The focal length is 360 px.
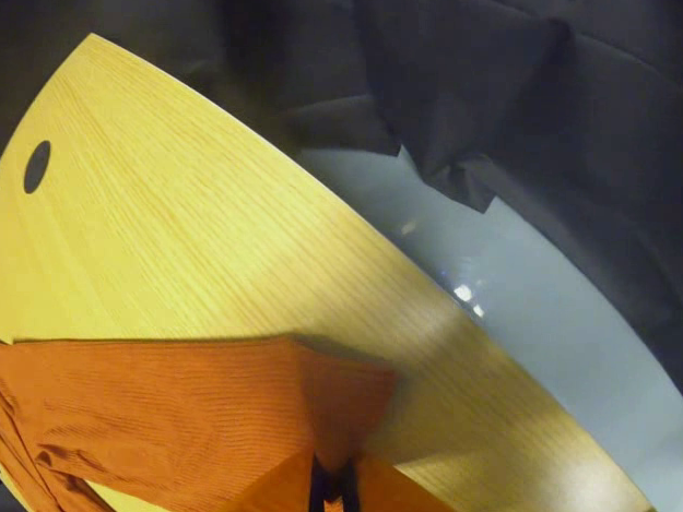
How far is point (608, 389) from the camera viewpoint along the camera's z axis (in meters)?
0.738

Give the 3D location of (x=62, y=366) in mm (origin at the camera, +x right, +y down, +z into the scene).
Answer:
(-203, 84, 183)

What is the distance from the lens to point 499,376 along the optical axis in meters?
0.118

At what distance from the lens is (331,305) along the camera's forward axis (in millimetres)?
139

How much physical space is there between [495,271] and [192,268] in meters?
0.870

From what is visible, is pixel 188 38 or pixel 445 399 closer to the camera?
pixel 445 399

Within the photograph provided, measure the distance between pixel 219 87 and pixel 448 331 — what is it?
1.819 feet

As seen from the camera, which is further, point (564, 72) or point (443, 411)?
point (564, 72)

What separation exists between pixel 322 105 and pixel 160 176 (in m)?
0.712

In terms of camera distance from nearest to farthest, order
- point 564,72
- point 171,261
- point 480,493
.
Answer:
point 480,493 < point 171,261 < point 564,72

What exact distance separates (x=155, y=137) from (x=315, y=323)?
0.508ft

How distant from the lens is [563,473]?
0.105 meters

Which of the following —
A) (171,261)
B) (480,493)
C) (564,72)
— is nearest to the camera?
(480,493)

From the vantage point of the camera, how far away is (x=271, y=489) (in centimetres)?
9.2

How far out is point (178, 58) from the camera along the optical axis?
1.282ft

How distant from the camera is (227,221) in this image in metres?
0.156

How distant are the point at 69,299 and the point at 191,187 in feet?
0.469

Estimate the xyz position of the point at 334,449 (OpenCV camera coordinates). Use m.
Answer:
(-0.002, 0.092, 0.128)

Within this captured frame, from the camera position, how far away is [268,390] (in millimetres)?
143

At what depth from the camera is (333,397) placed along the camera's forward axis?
0.443 ft

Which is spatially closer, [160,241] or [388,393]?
[388,393]

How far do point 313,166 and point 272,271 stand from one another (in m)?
0.965

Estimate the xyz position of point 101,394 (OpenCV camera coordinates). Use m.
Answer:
(-0.157, 0.097, 0.172)
